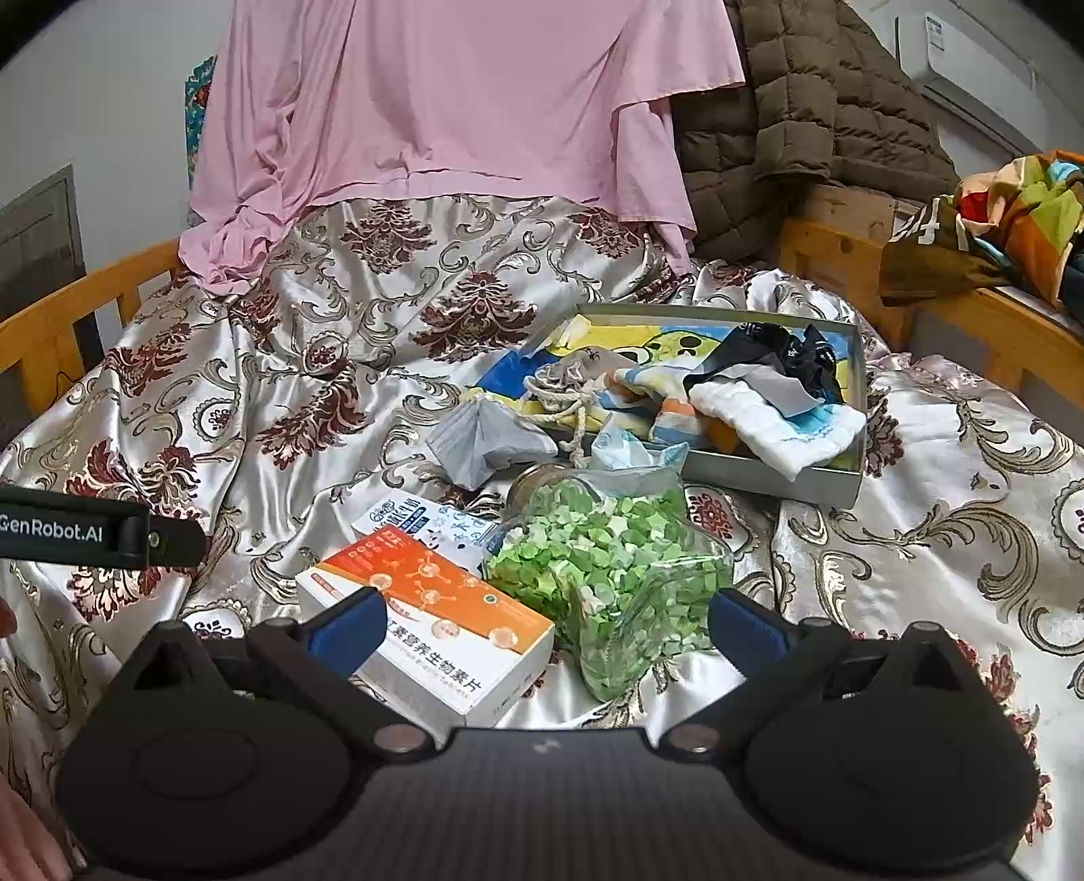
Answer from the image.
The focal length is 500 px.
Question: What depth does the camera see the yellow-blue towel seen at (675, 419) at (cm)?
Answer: The yellow-blue towel seen at (675, 419) is at a depth of 37.3 centimetres.

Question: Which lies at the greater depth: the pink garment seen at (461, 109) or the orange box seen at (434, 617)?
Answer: Comparing how far the pink garment seen at (461, 109) and the orange box seen at (434, 617) are from the camera, the farther is the pink garment.

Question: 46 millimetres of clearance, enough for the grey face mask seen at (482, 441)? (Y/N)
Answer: N

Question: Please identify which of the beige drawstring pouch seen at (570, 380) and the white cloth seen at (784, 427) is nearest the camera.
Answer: Comparing how far the beige drawstring pouch seen at (570, 380) and the white cloth seen at (784, 427) are from the camera, the nearer is the white cloth.

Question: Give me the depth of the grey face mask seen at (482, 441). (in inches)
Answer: The grey face mask seen at (482, 441) lies at roughly 15.6 inches from the camera.

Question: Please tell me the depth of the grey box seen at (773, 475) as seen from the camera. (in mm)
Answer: Looking through the camera, the grey box seen at (773, 475) is about 341 millimetres away.

